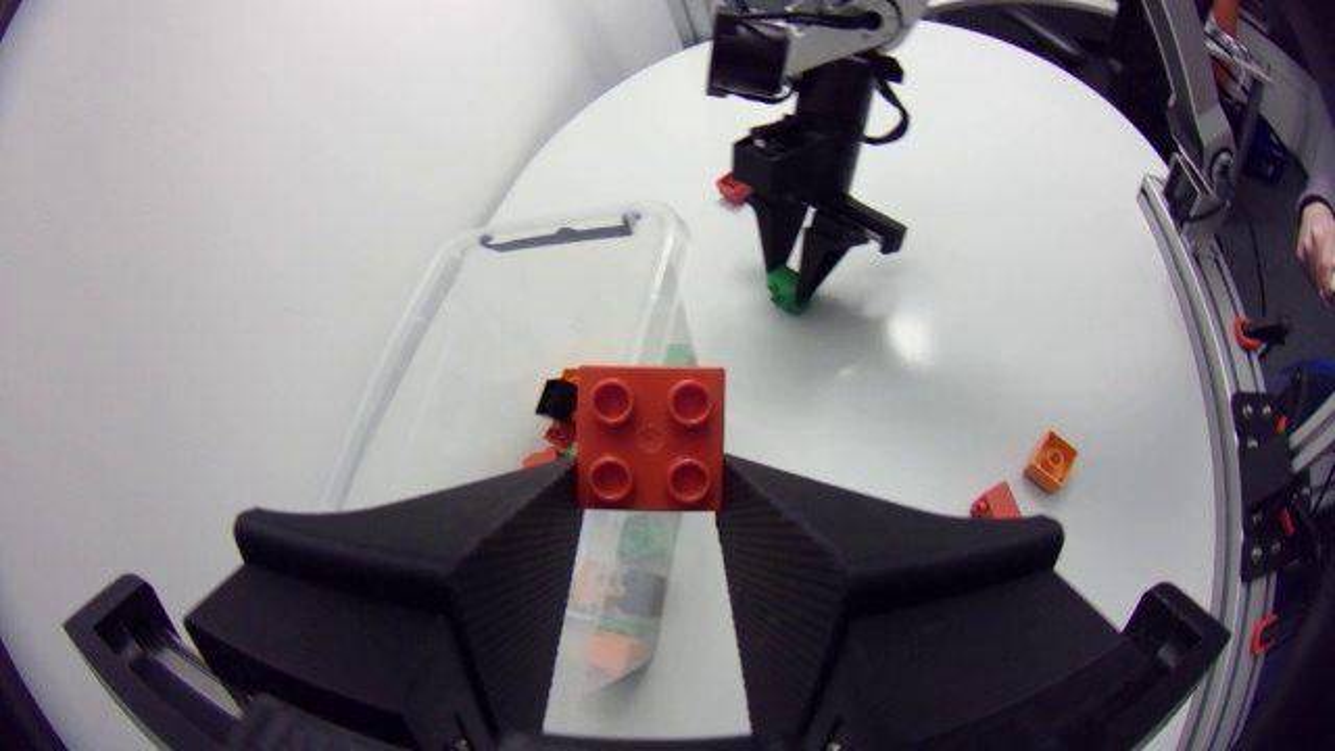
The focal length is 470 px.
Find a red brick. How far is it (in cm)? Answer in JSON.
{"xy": [651, 437], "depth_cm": 10.0}
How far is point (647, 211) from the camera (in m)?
0.256
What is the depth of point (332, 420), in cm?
46.3
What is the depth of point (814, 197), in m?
0.318
